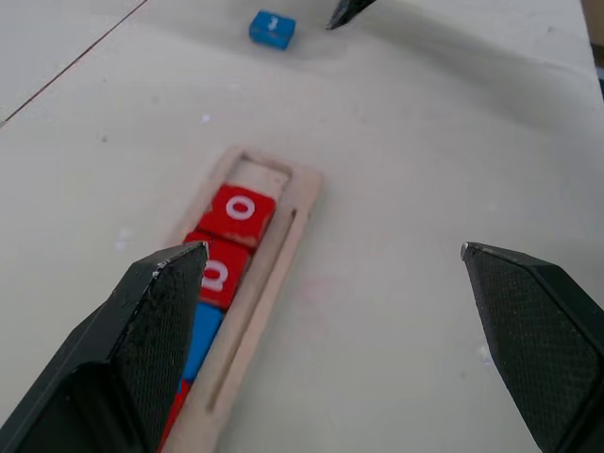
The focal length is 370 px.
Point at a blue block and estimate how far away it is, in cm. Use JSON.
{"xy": [271, 28], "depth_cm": 28.0}
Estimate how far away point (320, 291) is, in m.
0.185
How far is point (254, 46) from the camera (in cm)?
28.8
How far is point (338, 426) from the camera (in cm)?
15.2
